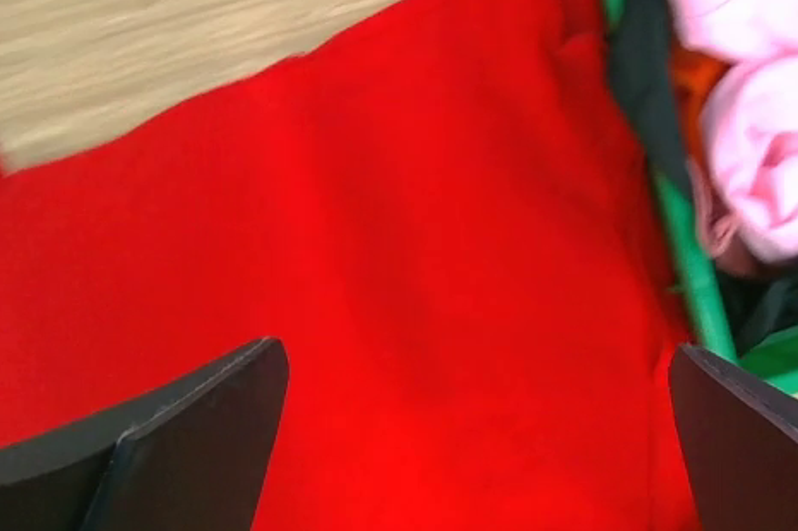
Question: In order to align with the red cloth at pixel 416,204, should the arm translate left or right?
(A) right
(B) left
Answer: (B) left

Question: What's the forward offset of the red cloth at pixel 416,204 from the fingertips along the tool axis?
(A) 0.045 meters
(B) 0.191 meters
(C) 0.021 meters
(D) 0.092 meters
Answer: (B) 0.191 meters

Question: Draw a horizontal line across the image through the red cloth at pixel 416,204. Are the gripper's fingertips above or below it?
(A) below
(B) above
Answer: (A) below

